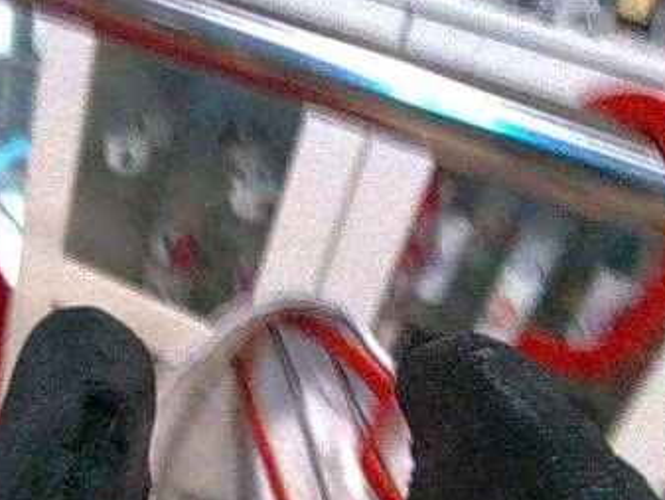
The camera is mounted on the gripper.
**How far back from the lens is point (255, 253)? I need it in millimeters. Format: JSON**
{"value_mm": 923}

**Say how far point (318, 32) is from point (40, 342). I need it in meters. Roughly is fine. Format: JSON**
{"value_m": 0.13}

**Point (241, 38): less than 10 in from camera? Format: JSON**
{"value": true}

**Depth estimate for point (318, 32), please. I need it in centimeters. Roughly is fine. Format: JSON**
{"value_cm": 19}

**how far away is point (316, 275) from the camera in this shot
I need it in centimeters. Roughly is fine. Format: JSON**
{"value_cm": 86}

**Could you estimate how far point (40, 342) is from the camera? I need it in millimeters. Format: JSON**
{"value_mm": 82}

